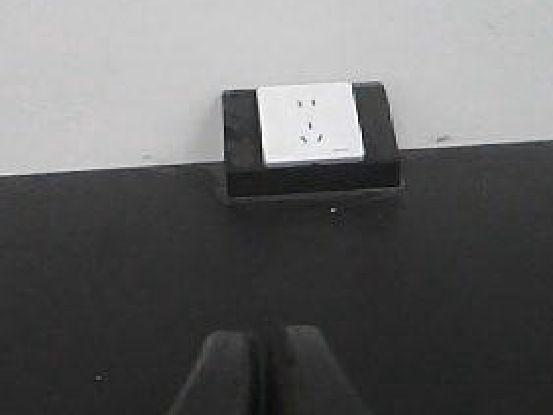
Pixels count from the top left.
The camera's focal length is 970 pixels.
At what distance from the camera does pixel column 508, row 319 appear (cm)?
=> About 61.0 cm.
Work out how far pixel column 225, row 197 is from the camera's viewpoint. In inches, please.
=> About 31.7 in.
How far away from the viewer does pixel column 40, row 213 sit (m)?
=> About 0.787 m.
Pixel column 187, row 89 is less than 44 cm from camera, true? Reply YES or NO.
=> NO.
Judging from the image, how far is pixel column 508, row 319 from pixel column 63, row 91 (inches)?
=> About 17.4 in.
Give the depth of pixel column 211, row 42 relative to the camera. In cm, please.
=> About 84.1 cm.
